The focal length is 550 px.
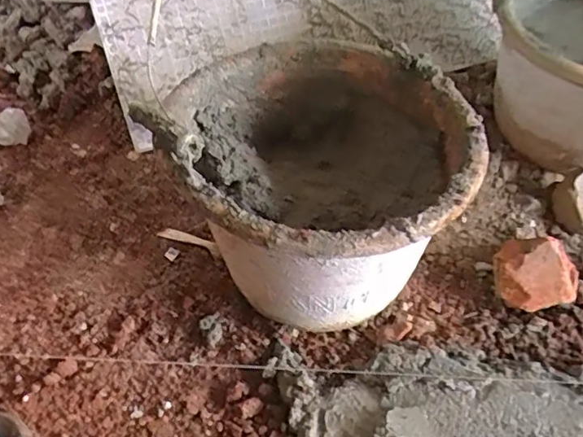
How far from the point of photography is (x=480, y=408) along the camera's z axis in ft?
1.526

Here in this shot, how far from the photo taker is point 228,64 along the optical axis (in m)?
0.565

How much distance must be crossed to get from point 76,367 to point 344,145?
345 millimetres

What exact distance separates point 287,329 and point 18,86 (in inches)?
23.10

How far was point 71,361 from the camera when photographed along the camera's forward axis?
54.1 centimetres

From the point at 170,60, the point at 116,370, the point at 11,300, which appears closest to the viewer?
the point at 116,370

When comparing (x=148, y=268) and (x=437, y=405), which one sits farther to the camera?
(x=148, y=268)

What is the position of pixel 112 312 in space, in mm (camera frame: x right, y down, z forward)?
(-192, 102, 585)

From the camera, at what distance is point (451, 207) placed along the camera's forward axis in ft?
1.283

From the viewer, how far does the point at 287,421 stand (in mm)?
486

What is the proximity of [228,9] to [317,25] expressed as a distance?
0.120 metres

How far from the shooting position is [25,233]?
0.660 metres

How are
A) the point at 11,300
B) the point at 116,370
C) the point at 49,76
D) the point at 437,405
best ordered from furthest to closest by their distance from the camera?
1. the point at 49,76
2. the point at 11,300
3. the point at 116,370
4. the point at 437,405

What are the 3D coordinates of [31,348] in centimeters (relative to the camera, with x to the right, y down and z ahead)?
(-26.5, 13.3, 55.4)

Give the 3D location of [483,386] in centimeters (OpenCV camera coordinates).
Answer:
(16.9, 14.8, 47.7)

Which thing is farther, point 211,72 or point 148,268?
point 148,268

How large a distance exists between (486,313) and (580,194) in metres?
0.176

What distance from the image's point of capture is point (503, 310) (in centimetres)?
57.1

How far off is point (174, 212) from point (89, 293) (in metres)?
0.139

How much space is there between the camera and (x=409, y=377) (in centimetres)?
48.7

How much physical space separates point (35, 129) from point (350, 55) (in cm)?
45.8

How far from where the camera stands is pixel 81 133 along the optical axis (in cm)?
76.0
